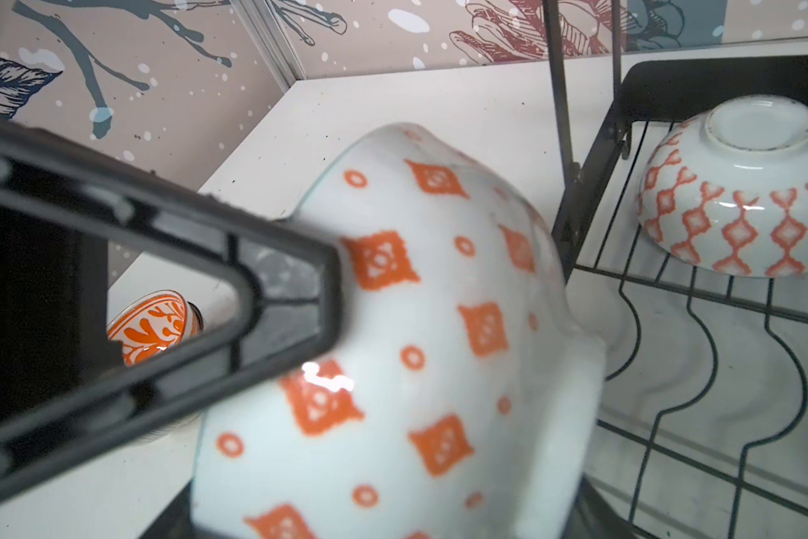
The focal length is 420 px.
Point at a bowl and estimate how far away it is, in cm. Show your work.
Position in the image: (753, 190)
Edges: (751, 276), (756, 96)
Size in pixels = sqrt((756 - 751)^2 + (276 - 96)^2) = 180 px
Physical size ≈ 9.6 cm
Depth = focal length * physical size / size in pixels = 420 * 9.6 / 180 = 22.4 cm
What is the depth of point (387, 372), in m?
0.07
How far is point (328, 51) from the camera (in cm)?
71.7
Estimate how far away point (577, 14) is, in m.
0.49
